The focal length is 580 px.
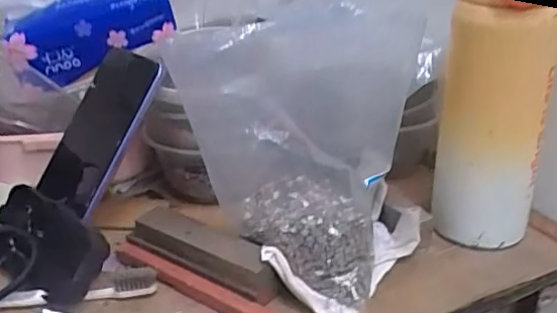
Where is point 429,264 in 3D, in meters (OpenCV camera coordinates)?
(0.108, 0.077, 0.411)

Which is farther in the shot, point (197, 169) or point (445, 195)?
point (197, 169)

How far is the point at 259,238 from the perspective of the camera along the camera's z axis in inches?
15.00

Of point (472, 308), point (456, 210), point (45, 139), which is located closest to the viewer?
point (472, 308)

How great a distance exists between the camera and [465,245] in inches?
16.71

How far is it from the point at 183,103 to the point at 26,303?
0.173 meters

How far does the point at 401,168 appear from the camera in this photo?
0.505 meters

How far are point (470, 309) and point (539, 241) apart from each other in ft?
0.296

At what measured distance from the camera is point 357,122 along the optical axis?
1.379ft

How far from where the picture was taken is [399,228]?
0.408 meters

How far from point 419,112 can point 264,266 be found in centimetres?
20.3

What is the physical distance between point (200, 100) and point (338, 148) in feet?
0.353

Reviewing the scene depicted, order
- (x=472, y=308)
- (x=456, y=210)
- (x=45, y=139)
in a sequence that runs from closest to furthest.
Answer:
(x=472, y=308), (x=456, y=210), (x=45, y=139)

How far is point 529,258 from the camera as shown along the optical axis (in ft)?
1.325

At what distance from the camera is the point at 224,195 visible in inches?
18.59

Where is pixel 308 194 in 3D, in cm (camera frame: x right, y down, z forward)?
(2.2, 2.8, 43.0)

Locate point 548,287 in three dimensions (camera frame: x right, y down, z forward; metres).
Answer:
(0.189, 0.091, 0.401)

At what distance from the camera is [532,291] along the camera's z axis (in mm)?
395

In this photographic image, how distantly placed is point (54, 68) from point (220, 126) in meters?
0.165

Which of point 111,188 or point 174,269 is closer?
point 174,269

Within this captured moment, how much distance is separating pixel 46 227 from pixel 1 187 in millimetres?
94

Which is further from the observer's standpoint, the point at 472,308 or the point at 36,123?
the point at 36,123

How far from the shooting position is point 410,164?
51.5 centimetres
